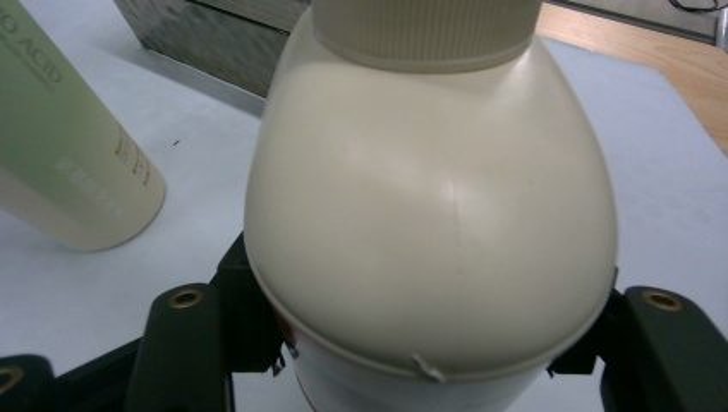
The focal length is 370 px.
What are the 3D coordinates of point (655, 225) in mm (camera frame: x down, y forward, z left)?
(14, 252, -198)

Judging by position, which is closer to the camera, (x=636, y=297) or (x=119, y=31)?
(x=636, y=297)

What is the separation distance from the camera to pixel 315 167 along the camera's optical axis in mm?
64

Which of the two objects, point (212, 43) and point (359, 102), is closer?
point (359, 102)

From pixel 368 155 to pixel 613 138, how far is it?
12.02 inches

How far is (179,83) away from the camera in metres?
0.34

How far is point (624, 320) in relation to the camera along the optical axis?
0.07 m

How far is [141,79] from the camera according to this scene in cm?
33.8

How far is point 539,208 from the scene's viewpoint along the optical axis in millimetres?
61

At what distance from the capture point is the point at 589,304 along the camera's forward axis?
2.55 inches

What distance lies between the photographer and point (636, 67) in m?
0.33

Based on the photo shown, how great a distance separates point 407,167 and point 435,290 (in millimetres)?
20

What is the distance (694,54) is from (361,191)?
473 mm

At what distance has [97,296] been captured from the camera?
0.771 feet

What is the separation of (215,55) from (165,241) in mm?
157

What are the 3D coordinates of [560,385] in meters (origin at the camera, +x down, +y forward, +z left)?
(0.099, 0.204, -0.109)
